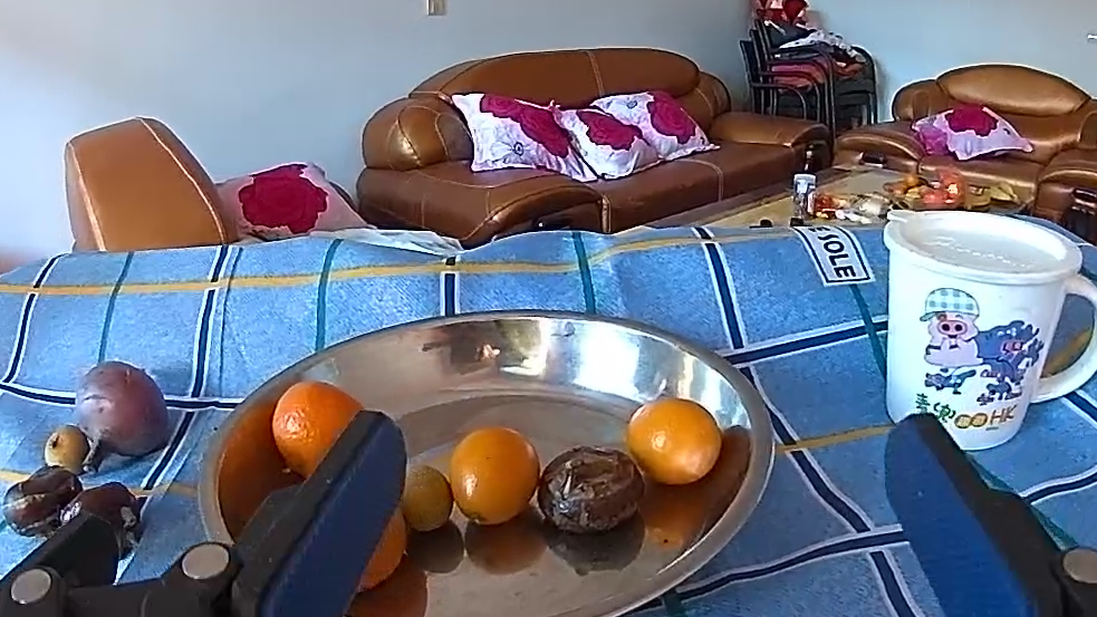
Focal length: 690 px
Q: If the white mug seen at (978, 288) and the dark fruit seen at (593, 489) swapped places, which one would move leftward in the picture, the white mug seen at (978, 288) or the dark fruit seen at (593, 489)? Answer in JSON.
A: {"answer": "the white mug"}
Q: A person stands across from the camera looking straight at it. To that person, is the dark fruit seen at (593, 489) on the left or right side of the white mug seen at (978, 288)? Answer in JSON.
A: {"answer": "right"}
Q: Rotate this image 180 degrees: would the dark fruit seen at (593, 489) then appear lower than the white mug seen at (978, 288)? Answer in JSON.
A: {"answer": "no"}
